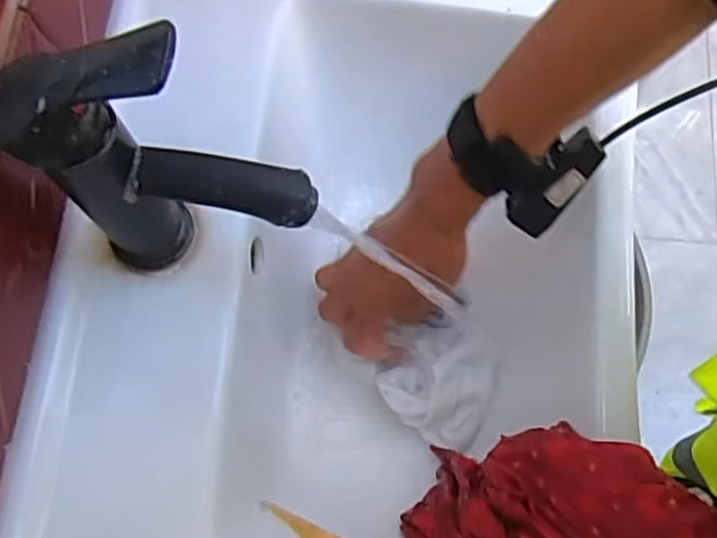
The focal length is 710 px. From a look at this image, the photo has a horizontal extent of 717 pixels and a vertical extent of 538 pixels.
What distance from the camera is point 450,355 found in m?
0.48

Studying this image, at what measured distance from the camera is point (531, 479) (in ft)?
1.22

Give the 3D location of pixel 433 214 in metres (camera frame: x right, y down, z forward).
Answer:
(0.046, -0.032, 0.422)

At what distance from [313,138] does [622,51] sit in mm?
252

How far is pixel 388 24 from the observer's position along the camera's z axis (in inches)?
19.76

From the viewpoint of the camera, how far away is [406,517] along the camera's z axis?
42.9 centimetres

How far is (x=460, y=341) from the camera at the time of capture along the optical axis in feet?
1.61

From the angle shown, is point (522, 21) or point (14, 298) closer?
point (14, 298)

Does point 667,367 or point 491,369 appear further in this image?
point 667,367

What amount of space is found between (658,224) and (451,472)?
945 millimetres

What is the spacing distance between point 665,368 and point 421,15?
0.86 m

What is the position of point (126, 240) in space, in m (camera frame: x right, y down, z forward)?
(-0.125, -0.015, 0.405)

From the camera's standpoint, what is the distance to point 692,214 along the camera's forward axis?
1248 millimetres

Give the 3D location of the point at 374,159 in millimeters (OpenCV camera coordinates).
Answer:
(13, -81, 538)

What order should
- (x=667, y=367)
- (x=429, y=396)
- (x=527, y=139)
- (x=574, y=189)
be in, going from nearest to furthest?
(x=527, y=139), (x=574, y=189), (x=429, y=396), (x=667, y=367)

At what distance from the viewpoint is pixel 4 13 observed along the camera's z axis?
0.35 metres

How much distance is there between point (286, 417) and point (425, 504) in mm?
115

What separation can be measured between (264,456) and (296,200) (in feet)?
0.69

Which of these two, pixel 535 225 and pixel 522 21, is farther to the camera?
pixel 522 21

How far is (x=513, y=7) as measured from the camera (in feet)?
1.61

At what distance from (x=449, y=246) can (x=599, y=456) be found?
0.16 metres

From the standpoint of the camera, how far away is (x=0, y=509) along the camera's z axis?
38.3 cm

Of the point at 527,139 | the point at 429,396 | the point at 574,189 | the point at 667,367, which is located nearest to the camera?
the point at 527,139
